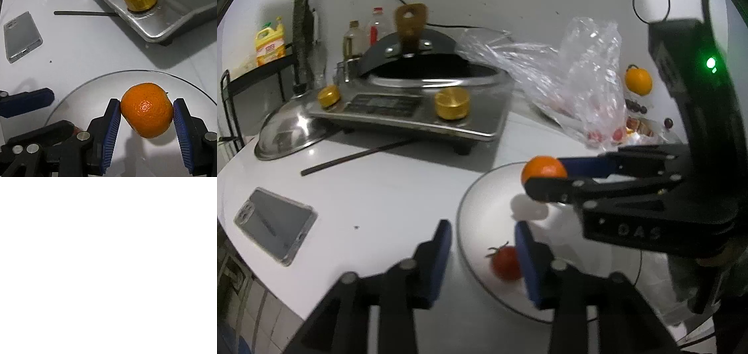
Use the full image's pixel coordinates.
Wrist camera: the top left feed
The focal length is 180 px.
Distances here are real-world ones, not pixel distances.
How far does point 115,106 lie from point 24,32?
301 mm

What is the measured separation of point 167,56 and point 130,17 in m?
0.078

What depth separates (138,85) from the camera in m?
0.124

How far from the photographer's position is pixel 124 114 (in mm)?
121

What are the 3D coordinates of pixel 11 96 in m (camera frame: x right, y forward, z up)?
(-0.089, 0.140, -0.011)

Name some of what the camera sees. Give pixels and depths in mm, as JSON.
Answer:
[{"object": "orange mandarin", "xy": [147, 110], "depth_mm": 109}, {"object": "round white plate", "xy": [205, 98], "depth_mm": 148}]

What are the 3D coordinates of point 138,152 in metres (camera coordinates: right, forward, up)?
(0.026, 0.160, -0.062)

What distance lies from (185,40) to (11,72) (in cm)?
29.6

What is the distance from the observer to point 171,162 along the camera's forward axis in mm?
147

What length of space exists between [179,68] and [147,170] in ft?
0.444

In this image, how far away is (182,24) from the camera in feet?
0.518

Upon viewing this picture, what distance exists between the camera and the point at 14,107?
5.54 inches

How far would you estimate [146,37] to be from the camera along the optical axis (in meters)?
0.172

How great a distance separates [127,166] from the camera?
0.506 feet

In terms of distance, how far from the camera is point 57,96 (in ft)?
0.741

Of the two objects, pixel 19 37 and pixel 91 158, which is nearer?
pixel 91 158

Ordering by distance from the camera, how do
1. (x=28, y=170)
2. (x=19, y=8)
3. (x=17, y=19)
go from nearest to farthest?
(x=28, y=170), (x=17, y=19), (x=19, y=8)

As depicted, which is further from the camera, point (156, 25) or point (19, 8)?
point (19, 8)
